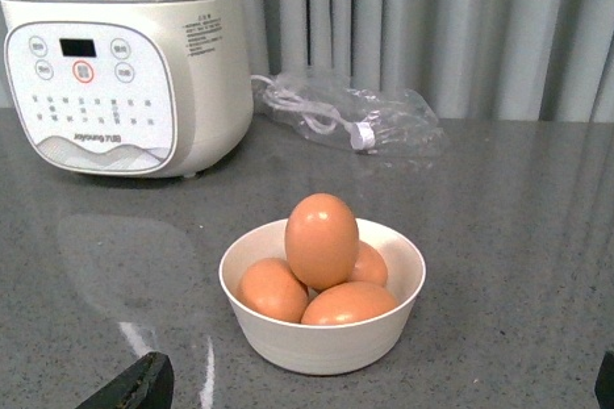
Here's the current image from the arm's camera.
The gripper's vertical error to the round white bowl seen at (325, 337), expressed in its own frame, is 9.7 centimetres down.
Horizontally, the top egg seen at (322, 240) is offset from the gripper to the left.
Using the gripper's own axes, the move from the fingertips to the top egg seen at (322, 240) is 1.4 centimetres left, 6.5 centimetres down and 16.8 centimetres forward.
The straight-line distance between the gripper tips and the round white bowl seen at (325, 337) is 15.9 centimetres.
